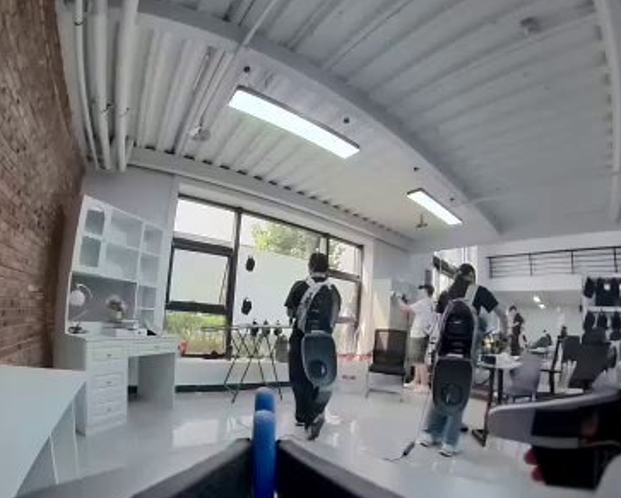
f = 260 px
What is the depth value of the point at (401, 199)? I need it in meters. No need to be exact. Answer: 4.0 metres
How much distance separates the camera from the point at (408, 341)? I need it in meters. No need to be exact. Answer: 3.7 metres
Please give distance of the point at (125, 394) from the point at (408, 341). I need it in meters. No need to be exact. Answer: 3.7 metres
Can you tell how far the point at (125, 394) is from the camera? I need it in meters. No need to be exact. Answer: 1.5 metres
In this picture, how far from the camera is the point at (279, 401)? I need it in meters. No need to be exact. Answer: 2.6 metres
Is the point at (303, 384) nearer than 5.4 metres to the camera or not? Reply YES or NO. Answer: YES
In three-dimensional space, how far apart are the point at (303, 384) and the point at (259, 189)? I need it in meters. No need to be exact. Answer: 2.6 metres
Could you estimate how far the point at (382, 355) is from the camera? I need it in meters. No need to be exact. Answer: 3.7 metres
